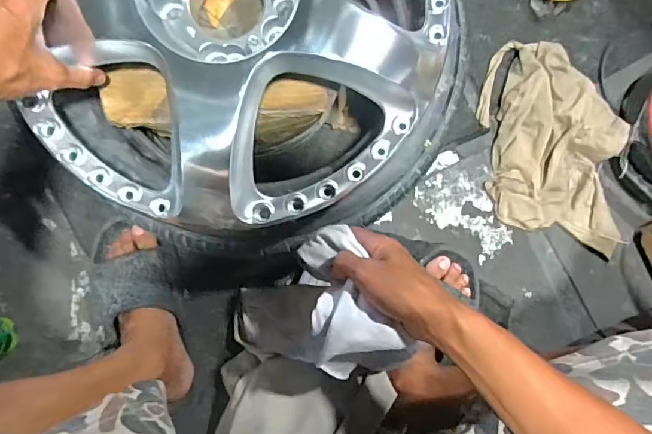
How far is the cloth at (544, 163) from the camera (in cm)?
70.0
